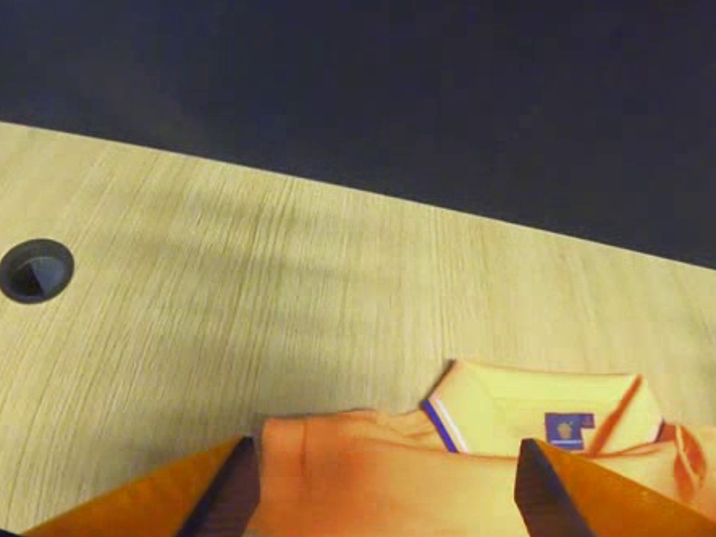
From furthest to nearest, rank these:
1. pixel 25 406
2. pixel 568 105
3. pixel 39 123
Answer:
pixel 39 123 > pixel 568 105 > pixel 25 406

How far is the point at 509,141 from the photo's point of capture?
34.6 cm

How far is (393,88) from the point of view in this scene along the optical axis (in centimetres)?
31.4

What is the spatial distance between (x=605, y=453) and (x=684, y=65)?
11.63 inches

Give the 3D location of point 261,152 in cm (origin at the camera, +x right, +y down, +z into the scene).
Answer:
(-7.7, -10.2, 39.3)

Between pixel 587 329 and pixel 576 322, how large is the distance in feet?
0.038

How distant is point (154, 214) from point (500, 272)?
0.276 metres

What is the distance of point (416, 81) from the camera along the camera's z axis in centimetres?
30.7

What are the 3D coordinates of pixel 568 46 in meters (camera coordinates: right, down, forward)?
(0.126, -0.152, 0.267)

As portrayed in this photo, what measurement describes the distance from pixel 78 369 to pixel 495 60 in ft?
1.089

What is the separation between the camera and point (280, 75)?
31.4 centimetres

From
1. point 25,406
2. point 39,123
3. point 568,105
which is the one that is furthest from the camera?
point 39,123

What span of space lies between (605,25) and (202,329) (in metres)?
0.326

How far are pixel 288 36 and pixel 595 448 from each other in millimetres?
361

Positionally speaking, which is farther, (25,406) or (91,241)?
(91,241)

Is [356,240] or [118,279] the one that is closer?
[118,279]

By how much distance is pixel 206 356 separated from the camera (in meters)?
0.303

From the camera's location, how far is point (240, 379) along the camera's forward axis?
29.8cm

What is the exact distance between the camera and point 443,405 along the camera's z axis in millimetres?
305

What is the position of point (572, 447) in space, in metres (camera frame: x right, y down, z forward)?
(0.142, 0.138, 0.307)

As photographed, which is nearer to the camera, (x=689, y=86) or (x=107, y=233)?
(x=689, y=86)

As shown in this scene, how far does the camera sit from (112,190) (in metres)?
0.376

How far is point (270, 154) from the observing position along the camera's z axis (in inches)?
15.47
